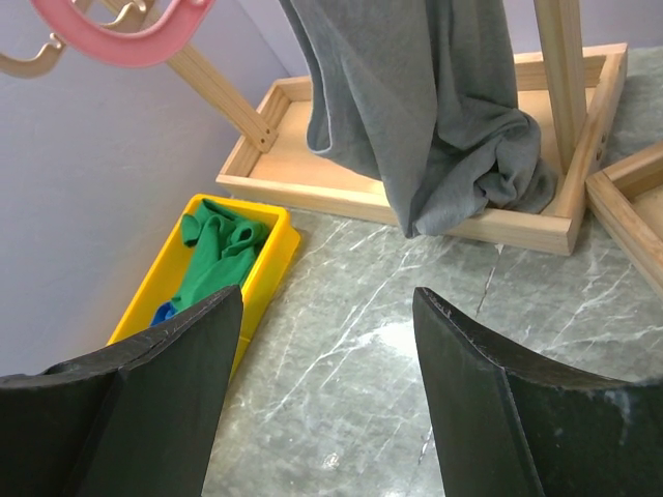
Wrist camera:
If I'm looking through this camera, how far away is the point at (119, 303)?
About 0.699 metres.
Which would the camera see as farther away: the point at (372, 38) or the point at (534, 97)?
The point at (534, 97).
Check whether the distance from the camera to the point at (569, 282) is below 0.77 metres.
Yep.
